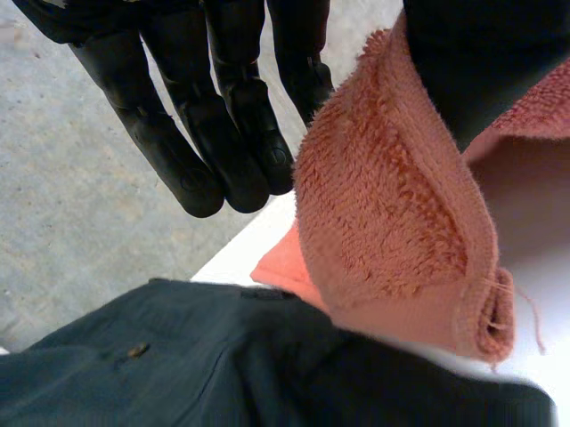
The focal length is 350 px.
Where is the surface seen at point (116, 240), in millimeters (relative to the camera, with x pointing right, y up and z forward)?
(-261, -37, 536)

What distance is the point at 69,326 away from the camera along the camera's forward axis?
12.20 inches

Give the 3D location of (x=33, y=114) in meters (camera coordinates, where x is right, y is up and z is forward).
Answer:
(-0.341, 0.138, 0.468)

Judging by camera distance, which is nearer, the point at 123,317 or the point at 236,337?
the point at 236,337

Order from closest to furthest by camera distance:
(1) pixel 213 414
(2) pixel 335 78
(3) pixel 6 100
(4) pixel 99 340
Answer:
(1) pixel 213 414, (4) pixel 99 340, (3) pixel 6 100, (2) pixel 335 78

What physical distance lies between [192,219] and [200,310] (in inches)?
13.03

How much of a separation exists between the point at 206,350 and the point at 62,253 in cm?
42.4

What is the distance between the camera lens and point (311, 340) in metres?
0.223

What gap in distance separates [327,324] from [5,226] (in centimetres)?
48.6

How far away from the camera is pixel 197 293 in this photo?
0.292 meters

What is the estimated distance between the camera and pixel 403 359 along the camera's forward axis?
0.659 ft

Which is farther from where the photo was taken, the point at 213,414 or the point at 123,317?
the point at 123,317

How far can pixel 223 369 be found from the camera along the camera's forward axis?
0.177 meters

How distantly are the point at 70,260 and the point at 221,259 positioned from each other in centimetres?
22.3

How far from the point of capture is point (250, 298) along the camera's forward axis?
0.246 meters

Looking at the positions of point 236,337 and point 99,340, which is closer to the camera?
point 236,337

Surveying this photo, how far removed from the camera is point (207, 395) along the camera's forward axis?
0.167 metres

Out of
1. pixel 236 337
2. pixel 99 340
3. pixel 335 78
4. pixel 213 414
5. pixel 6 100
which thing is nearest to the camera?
pixel 213 414

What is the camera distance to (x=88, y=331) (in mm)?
304

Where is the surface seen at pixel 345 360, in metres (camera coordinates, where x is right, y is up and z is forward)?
(0.035, -0.085, 0.205)

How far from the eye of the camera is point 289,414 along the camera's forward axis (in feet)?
0.570

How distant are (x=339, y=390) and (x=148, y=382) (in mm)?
115

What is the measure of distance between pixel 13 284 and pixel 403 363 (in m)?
0.547
